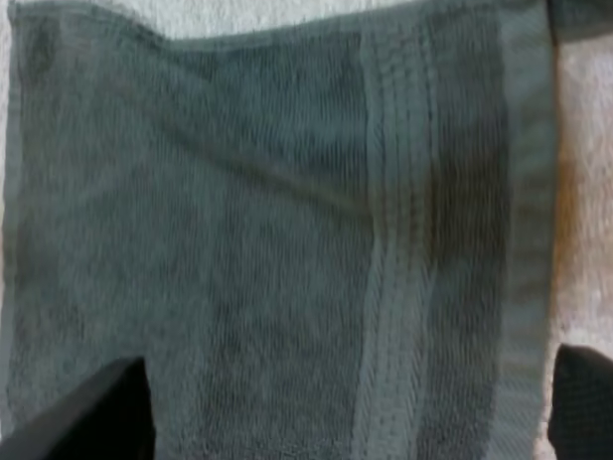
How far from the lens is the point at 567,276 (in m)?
0.239

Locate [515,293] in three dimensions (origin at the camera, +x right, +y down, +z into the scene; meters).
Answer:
(0.086, 0.026, 0.248)

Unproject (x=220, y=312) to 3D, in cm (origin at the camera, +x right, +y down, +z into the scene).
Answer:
(-4.3, 4.2, 30.4)

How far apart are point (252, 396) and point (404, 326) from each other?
8.8cm

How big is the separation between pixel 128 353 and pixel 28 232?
93 millimetres

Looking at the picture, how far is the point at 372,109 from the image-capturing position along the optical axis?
26.5 centimetres

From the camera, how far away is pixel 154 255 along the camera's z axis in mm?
317

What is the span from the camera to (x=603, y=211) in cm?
23.2

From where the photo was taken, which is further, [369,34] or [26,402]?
[26,402]

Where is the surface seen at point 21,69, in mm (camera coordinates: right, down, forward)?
(-158, -89, 342)

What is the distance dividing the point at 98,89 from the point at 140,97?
27mm

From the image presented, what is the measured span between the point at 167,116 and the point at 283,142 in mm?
66

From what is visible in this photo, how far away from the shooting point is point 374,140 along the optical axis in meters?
0.265

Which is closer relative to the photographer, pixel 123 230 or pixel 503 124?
pixel 503 124

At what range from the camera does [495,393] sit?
25.5cm

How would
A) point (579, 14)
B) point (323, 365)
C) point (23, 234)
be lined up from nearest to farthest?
1. point (579, 14)
2. point (323, 365)
3. point (23, 234)

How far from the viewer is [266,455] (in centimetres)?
30.1

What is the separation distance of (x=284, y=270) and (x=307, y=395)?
0.201ft

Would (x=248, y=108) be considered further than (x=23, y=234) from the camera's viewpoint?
No

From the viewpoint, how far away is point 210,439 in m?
0.313

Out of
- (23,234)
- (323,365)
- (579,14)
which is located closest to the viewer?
(579,14)

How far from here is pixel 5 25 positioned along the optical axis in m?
0.343

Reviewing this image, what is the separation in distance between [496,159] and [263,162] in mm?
106
